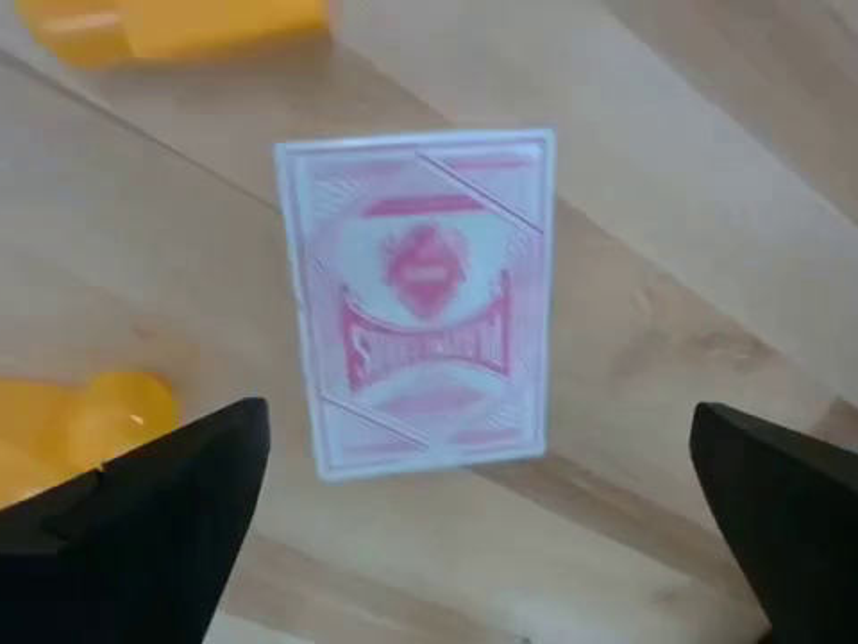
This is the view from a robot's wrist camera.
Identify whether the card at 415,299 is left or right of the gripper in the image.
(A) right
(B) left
(B)
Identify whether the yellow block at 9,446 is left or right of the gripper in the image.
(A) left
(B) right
(A)
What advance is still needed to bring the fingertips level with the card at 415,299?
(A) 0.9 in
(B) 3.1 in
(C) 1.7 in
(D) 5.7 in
(C)
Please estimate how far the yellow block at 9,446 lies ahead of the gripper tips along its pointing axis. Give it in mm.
22 mm
